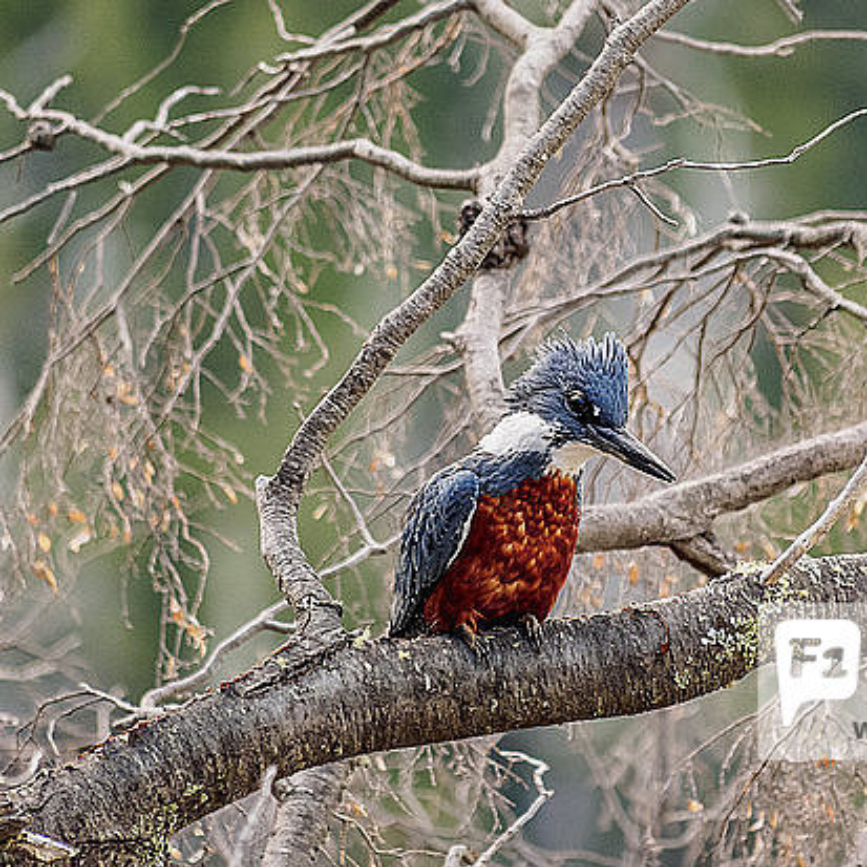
1. What's the depth of the thin twig at x=750, y=164 in this frame?
(a) 171 centimeters
(b) 292 centimeters
a
2. is the camera less than 210 centimeters away from the spot at x=490, y=668
(a) Yes
(b) No
a
3. Work out how far the thin twig at x=750, y=164 is from the ringed kingfisher at x=515, y=498.
(a) 4 centimeters
(b) 9 centimeters
(c) 18 centimeters
(d) 38 centimeters
d
4. How far from the camera would you say the spot at x=464, y=723 is?
(a) 165 centimeters
(b) 85 centimeters
a
